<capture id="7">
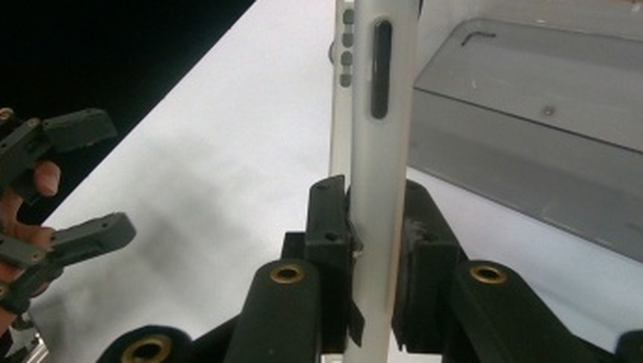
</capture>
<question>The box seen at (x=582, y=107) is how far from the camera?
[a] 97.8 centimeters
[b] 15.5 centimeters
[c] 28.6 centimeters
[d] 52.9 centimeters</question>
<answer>[c]</answer>
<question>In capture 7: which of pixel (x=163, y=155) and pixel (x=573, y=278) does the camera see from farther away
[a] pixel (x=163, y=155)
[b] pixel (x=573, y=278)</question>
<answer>[a]</answer>
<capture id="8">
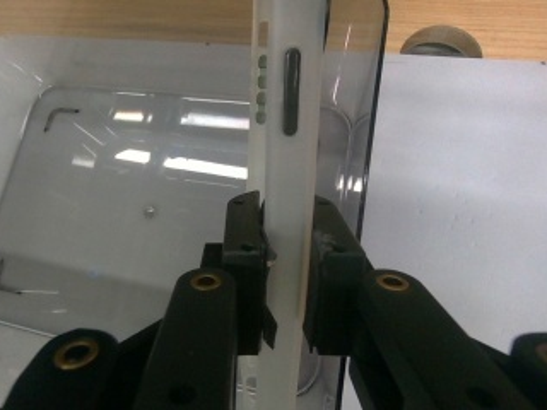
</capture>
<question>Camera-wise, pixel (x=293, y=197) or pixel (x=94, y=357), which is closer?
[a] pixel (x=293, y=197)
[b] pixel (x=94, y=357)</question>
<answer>[b]</answer>
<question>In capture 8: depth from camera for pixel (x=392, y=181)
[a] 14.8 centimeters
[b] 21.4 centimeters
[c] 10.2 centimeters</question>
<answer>[b]</answer>
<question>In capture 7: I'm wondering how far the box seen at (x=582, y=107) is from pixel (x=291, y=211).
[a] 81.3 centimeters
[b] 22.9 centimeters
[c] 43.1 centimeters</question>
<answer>[b]</answer>
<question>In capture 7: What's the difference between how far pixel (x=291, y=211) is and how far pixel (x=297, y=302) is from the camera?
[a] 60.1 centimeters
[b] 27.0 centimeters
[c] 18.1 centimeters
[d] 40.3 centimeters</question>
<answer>[b]</answer>
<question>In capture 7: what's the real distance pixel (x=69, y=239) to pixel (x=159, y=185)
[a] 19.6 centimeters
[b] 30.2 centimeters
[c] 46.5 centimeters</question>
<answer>[a]</answer>
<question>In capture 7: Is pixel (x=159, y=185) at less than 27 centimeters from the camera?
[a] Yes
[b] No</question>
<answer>[b]</answer>
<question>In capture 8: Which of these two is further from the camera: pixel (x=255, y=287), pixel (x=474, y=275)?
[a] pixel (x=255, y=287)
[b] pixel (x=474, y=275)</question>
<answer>[b]</answer>
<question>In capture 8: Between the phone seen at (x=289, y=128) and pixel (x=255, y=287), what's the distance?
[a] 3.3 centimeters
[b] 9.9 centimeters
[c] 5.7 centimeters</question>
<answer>[a]</answer>
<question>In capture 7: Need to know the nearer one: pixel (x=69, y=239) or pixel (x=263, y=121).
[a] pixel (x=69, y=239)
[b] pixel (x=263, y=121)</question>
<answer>[a]</answer>
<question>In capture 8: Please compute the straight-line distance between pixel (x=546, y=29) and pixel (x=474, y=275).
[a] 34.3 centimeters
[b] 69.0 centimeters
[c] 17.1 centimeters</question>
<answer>[c]</answer>
